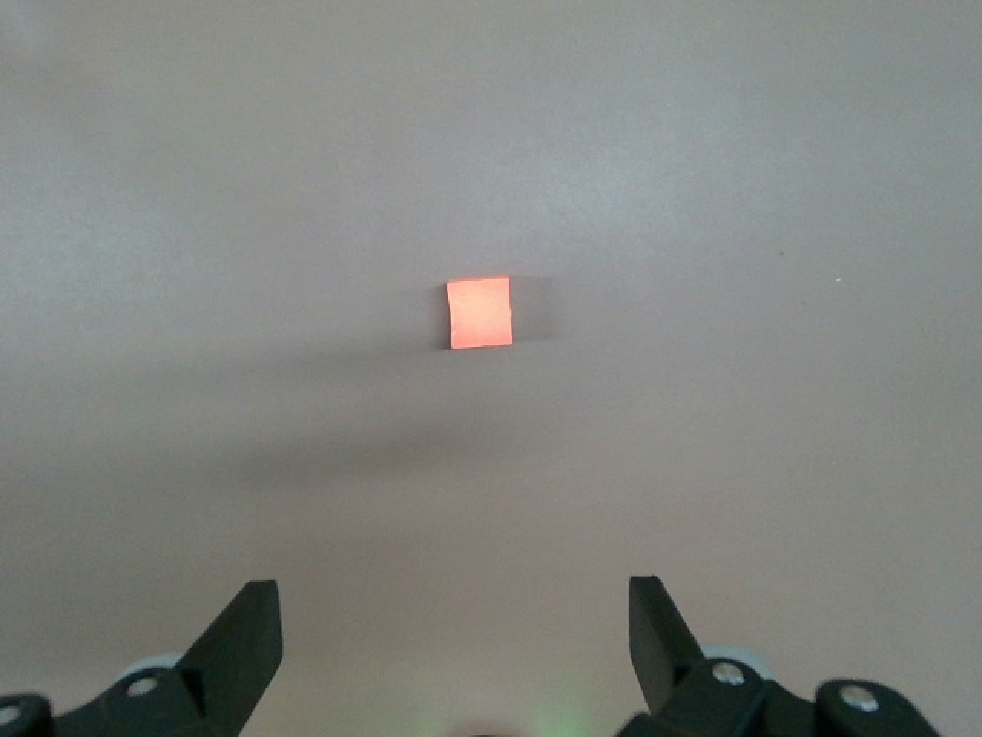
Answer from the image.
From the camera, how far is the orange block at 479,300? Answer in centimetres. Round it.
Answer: Roughly 56 centimetres.
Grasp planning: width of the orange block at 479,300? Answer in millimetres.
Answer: Just about 55 millimetres.
